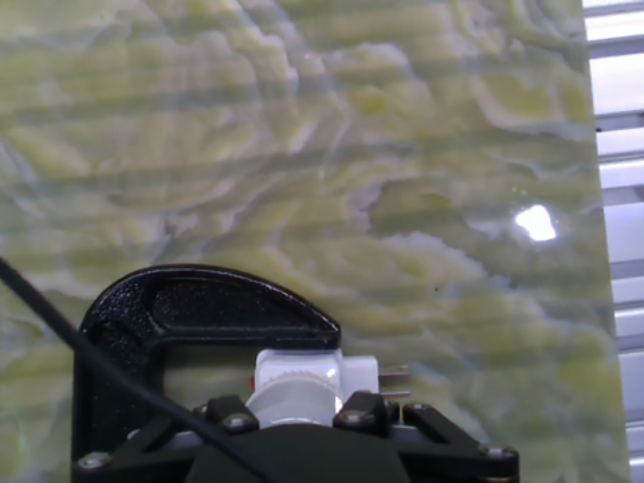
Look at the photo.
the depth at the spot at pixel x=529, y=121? roughly 330mm
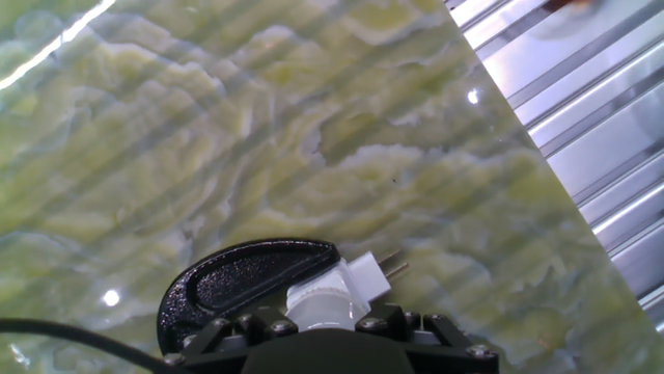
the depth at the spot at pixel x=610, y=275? roughly 319mm
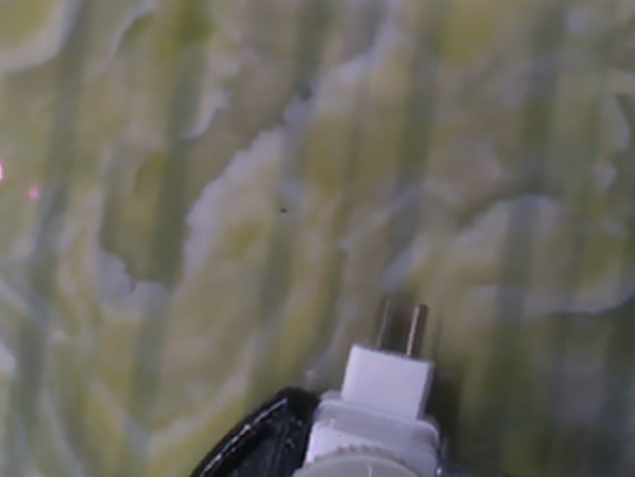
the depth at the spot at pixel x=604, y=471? roughly 320mm
